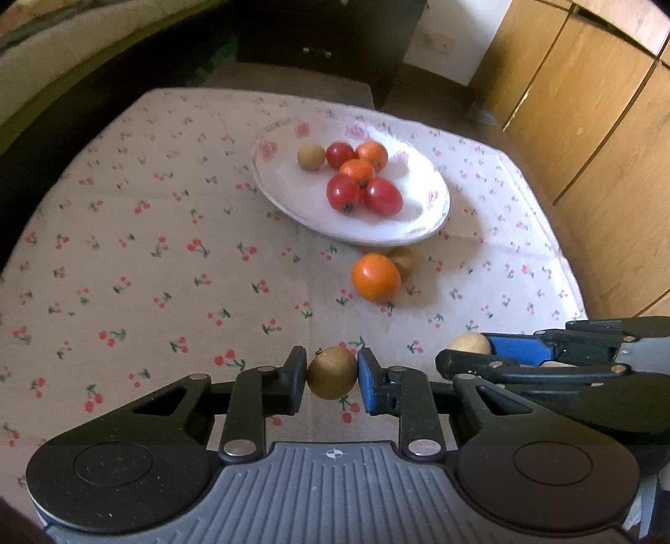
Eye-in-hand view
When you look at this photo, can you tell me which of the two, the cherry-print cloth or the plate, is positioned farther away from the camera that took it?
The plate
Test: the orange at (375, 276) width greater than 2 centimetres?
Yes
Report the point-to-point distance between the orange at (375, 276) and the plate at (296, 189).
11.3 centimetres
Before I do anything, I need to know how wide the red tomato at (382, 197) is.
3.6 centimetres
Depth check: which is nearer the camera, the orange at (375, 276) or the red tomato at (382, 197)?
The orange
